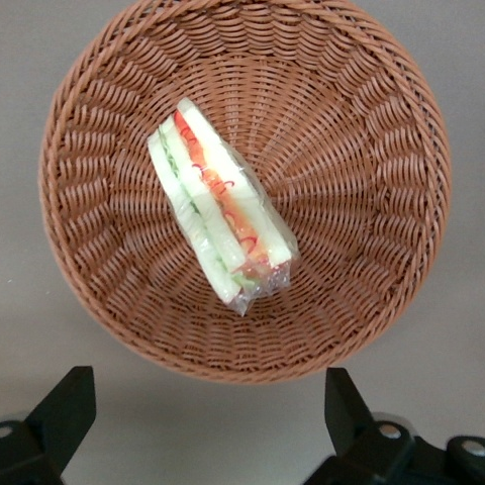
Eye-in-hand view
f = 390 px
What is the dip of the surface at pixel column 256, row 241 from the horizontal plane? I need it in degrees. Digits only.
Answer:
38
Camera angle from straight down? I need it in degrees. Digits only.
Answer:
16
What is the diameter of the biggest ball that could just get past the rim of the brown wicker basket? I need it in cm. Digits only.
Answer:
27.5
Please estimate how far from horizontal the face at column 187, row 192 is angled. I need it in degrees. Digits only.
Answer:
46
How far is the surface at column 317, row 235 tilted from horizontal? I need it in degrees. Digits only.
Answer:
4
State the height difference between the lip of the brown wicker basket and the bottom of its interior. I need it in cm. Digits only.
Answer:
4.6
